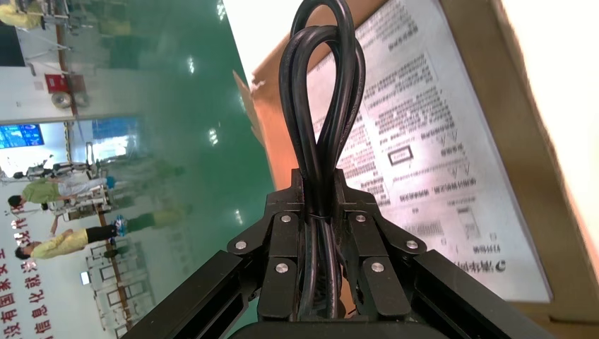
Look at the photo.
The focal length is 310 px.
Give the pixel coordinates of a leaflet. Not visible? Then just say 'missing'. x=423, y=162
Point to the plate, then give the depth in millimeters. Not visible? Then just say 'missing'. missing
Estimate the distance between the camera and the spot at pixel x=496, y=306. 79 mm
